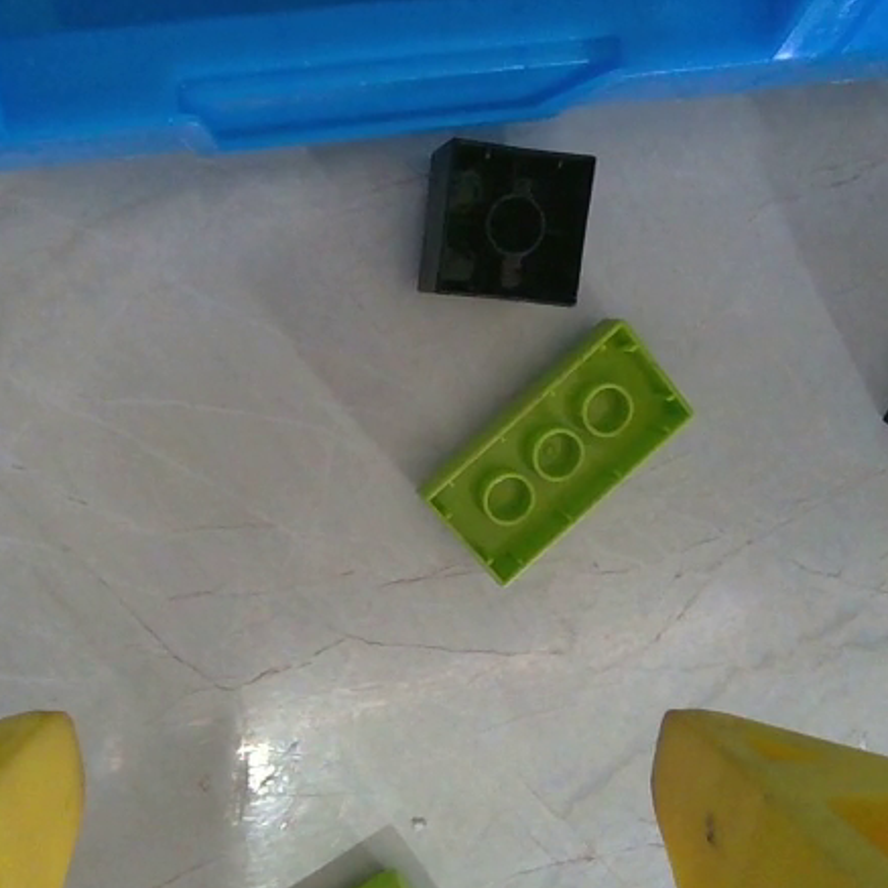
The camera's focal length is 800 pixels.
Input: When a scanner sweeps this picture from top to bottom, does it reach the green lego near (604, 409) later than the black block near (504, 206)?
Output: yes
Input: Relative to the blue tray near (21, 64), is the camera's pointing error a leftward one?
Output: no
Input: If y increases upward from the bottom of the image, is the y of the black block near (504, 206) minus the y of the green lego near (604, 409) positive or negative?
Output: positive
